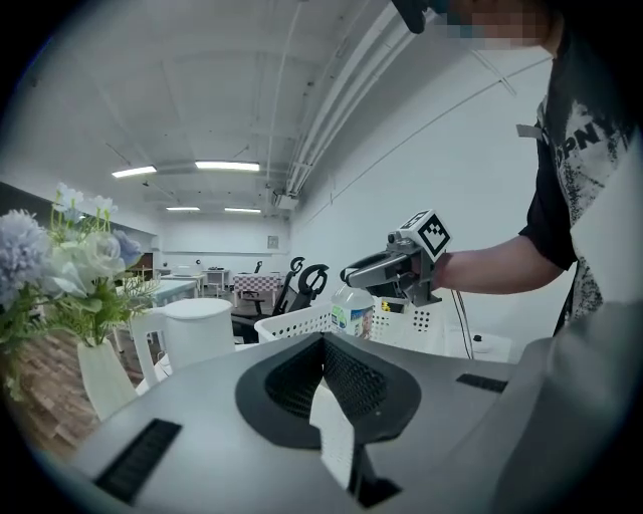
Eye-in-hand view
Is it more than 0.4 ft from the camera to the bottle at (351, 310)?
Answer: Yep
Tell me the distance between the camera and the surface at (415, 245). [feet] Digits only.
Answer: 0.7
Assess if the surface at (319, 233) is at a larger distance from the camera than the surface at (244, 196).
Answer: Nope
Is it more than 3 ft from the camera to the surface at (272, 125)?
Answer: Yep
